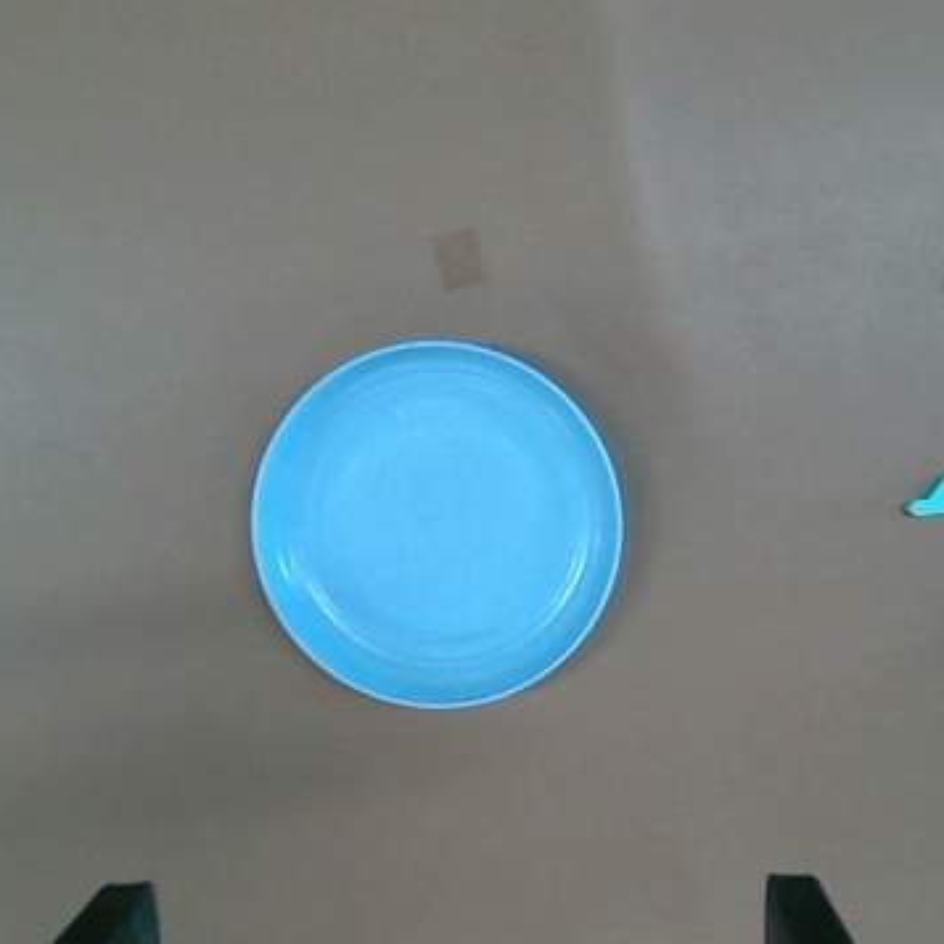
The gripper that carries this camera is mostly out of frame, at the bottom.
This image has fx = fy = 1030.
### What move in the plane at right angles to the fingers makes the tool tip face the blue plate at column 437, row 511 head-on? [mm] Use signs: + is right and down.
(-42, -27)

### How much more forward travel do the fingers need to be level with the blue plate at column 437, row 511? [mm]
402

